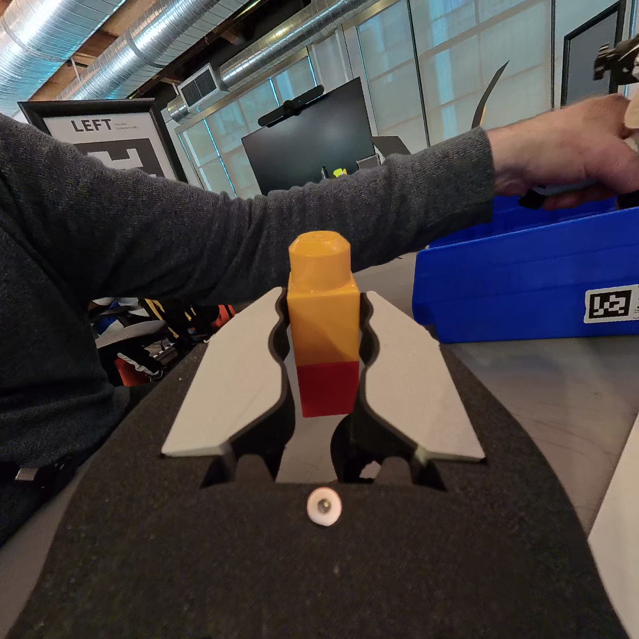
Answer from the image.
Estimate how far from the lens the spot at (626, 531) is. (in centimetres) Approx. 11.9 centimetres.
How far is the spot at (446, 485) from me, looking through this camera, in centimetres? Approx. 5.7 centimetres.
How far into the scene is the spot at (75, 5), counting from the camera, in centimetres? Approx. 222.6 centimetres.
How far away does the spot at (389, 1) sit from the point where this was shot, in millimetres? Approx. 3543 millimetres.
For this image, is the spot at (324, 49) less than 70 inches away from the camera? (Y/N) N.
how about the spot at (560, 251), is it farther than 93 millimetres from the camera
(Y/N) Y.
